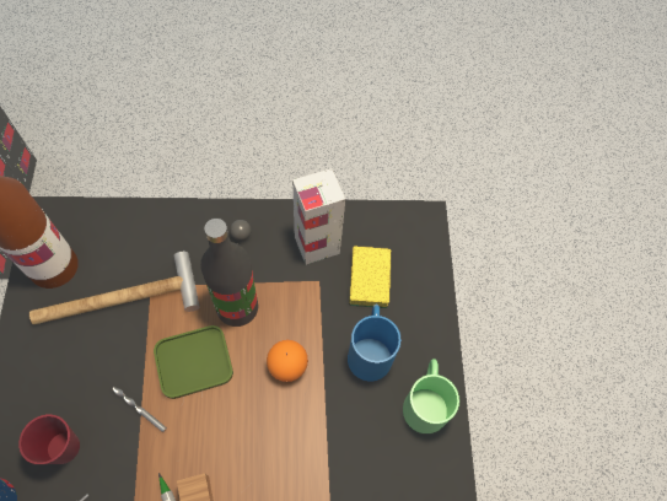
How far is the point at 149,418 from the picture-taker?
1.04 metres

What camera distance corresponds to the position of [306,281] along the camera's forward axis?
1168mm

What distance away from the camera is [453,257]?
2.10m

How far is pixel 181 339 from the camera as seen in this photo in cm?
110.6

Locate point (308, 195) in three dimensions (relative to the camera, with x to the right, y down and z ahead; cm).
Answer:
(-4.0, -8.8, 101.5)

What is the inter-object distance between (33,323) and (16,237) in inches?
7.60

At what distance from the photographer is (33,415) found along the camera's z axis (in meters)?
1.04

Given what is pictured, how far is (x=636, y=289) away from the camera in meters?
2.07

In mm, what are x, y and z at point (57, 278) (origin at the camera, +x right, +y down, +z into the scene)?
(-489, 49, 1120)

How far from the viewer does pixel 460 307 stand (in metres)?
2.02

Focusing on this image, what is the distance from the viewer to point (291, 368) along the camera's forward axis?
3.391 feet

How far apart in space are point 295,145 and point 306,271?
1.18 metres

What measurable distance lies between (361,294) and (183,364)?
33.5 centimetres

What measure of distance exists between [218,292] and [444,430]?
1.462ft

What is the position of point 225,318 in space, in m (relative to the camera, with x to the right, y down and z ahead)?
(-0.189, 0.119, 1.095)

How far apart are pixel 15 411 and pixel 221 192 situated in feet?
4.05

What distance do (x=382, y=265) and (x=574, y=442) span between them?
1077mm

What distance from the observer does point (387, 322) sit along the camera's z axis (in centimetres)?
102.4
